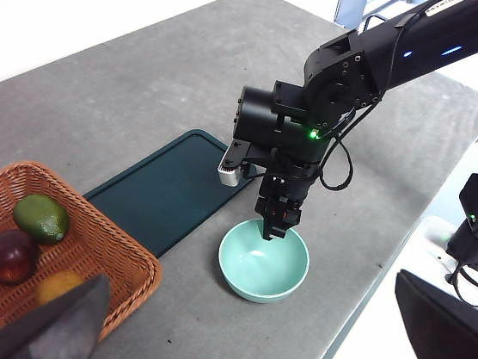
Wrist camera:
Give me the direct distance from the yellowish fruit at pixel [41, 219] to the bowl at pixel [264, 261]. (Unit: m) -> 0.302 m
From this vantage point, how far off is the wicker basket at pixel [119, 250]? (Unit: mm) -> 503 mm
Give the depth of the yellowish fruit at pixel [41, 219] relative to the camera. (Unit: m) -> 0.507 m
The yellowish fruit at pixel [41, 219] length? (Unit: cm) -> 7.4 cm
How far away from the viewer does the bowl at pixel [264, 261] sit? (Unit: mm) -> 563 mm
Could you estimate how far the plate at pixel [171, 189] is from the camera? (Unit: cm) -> 64.2 cm
